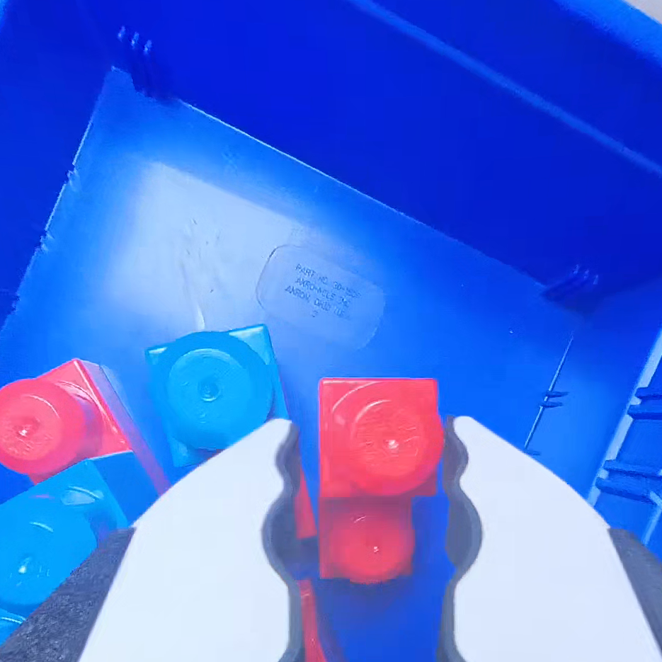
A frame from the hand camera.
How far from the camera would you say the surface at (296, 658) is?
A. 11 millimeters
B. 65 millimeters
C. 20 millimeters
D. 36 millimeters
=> B
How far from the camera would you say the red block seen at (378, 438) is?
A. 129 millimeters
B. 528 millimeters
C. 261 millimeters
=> A
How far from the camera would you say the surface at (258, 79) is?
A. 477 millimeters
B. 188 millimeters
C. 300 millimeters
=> B
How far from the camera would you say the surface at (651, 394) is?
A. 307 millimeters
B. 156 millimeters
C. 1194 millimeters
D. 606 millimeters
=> B
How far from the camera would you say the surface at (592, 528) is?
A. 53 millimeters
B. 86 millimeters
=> B
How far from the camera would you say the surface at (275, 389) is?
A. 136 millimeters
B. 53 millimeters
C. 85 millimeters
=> A
